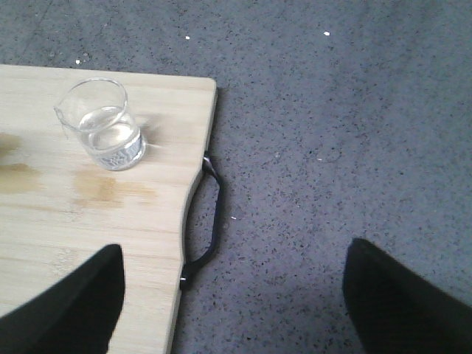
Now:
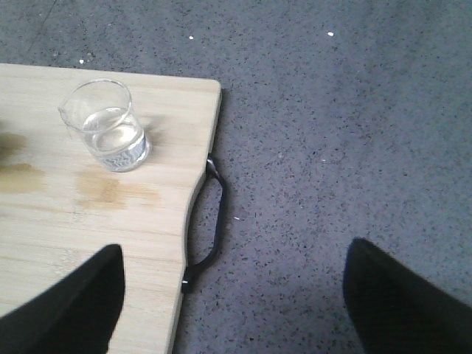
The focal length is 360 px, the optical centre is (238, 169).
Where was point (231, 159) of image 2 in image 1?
[228, 159]
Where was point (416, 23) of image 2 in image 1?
[412, 23]
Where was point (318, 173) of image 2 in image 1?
[314, 172]
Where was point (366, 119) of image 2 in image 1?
[363, 119]
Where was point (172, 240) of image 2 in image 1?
[169, 237]
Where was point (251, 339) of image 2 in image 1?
[248, 339]
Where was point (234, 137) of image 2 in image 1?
[231, 137]
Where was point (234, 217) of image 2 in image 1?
[231, 217]
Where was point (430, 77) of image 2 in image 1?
[426, 77]
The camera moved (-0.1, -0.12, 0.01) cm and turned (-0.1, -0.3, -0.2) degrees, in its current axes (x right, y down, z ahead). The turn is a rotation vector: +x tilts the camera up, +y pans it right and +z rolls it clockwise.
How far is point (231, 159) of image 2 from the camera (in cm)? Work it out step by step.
Match in image 1: (228, 159)
Lens distortion: small
Without the rotation = (228, 159) rotated by (0.1, 0.3, 0.2) degrees = (230, 158)
Shift in x = 230 − 231 = -1 px, too small to triangulate
Estimated depth ≈ 32.3 cm
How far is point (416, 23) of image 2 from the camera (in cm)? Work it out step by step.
Match in image 1: (412, 23)
Lens distortion: small
Without the rotation = (412, 23) rotated by (0.1, 0.3, 0.2) degrees = (415, 23)
Shift in x = 415 − 416 = -1 px, too small to triangulate
Estimated depth ≈ 40.4 cm
